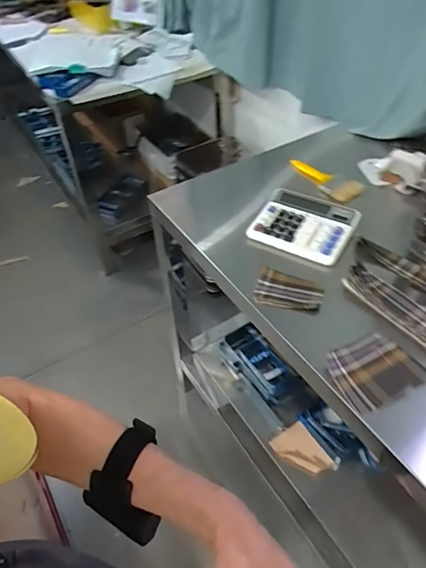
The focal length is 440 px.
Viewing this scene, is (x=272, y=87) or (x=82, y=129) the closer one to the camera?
(x=272, y=87)

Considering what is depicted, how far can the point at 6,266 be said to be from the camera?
2.09 m

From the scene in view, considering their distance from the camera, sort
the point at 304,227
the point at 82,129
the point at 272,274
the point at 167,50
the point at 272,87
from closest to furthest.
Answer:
the point at 272,274 < the point at 304,227 < the point at 272,87 < the point at 167,50 < the point at 82,129

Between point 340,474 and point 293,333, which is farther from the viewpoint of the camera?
point 340,474

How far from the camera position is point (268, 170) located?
1335 mm

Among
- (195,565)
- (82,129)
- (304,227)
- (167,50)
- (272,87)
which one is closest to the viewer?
(304,227)

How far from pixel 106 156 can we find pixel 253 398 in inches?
66.71

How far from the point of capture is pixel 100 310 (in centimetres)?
209.1

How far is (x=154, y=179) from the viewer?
2400 millimetres

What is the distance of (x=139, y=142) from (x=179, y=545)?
6.307 feet

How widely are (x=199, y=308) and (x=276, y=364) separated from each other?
699 mm

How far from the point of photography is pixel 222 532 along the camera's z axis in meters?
0.32

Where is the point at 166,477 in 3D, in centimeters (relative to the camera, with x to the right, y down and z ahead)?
(-3.6, 15.1, 34.3)

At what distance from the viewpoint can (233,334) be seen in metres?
1.41

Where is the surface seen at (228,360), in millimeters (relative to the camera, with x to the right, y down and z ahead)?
(52, 253, 1444)

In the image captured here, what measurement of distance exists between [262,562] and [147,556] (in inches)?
46.86

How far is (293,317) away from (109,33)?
89.78 inches

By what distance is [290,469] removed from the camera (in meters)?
1.17

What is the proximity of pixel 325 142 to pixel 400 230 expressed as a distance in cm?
34.2

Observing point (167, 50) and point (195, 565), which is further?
point (167, 50)

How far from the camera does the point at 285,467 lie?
1.17 meters

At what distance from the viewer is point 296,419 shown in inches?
50.22

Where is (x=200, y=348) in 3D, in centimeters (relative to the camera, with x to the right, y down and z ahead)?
(-4.2, 21.2, 145.7)
